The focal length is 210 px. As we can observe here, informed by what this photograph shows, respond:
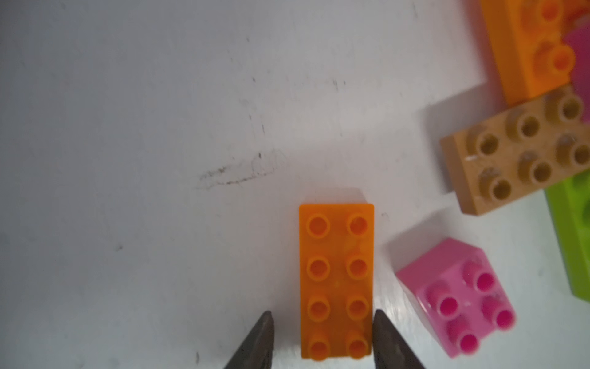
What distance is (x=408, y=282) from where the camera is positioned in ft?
0.28

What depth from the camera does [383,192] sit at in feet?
0.29

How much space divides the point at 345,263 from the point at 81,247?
0.361ft

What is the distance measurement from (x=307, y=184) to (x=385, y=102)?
0.151 ft

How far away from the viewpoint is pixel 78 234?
86 millimetres

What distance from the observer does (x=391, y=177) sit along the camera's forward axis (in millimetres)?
89

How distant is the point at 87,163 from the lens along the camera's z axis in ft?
0.28

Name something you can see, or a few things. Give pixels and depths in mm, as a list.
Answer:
- loose orange brick (337, 277): 80 mm
- worktop (128, 128): 84 mm

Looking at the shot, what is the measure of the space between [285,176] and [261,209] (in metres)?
0.02

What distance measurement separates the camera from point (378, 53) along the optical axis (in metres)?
0.08

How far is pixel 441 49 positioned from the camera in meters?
0.09

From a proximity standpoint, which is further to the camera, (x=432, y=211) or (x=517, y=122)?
(x=432, y=211)

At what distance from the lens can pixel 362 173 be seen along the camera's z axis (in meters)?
0.09

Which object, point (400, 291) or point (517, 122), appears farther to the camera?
point (400, 291)

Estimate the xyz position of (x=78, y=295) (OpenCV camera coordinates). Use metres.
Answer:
(-0.101, 0.039, 0.088)

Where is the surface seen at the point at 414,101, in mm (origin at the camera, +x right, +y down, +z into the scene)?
(42, -38, 86)

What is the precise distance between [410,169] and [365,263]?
4.2 centimetres
